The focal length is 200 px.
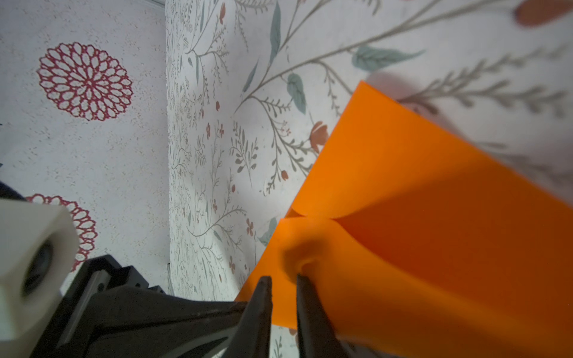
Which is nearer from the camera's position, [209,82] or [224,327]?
[224,327]

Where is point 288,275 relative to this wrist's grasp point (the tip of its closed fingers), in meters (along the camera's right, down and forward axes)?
(0.003, -0.001, 0.010)

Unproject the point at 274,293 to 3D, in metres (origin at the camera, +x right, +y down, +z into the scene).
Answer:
(-0.007, 0.066, 0.117)

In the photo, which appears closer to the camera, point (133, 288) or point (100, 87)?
point (133, 288)

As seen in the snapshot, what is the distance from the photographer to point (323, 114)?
8.5 cm

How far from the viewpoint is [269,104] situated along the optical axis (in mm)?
119

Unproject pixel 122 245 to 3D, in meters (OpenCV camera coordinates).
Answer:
(-0.465, 0.192, 0.571)

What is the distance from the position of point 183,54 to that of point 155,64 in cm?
32.5

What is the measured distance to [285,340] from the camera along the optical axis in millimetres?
114

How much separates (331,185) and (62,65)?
0.71 meters

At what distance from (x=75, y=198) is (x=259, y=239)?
0.63 meters

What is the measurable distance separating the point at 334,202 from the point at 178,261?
47.9cm

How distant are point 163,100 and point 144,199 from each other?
0.28m

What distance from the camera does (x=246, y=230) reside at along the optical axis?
0.15 meters

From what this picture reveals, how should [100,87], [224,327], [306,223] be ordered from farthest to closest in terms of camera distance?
1. [100,87]
2. [224,327]
3. [306,223]

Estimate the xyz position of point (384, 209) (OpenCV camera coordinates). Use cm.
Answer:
(3.1, 1.0, 6.3)

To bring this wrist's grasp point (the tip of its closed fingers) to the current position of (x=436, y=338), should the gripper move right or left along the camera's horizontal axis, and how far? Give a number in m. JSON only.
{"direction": "right", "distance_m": 0.041}

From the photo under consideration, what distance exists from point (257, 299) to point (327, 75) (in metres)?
0.09

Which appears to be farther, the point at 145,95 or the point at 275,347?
the point at 145,95

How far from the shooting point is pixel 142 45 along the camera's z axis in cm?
54.8

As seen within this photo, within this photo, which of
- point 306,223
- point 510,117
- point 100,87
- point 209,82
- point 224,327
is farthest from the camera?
point 100,87

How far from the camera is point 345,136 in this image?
7.4 cm

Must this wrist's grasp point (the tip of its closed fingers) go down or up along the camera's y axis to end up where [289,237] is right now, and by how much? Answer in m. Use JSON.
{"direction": "up", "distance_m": 0.022}

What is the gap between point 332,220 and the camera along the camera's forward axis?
0.08 m

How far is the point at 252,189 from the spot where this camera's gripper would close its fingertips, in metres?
0.07

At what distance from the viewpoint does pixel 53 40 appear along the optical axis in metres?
0.46

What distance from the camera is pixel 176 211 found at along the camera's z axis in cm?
44.4
